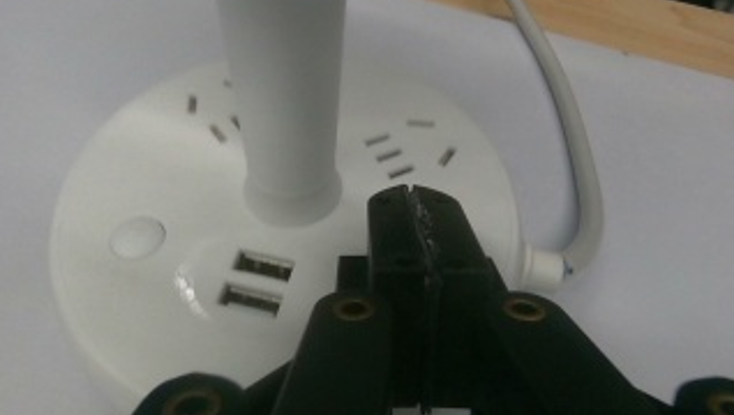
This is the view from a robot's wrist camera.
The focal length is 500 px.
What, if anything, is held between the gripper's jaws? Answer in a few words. Nothing; the jaws are closed.
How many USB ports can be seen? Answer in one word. Two
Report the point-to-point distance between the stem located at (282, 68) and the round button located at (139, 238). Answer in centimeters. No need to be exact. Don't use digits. Six centimetres.
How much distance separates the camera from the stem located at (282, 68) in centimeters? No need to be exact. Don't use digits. Nine centimetres.
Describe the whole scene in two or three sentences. A round white base with a thick upright post, slotted power outlets, USB ports and a round button sits on a pale surface. A light-coloured cable leaves the base on the right and runs up toward a strip of wood at the top. The black jaws of a gripper reach in from the bottom of the view.
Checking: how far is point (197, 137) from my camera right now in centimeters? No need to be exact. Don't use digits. Thirteen centimetres.
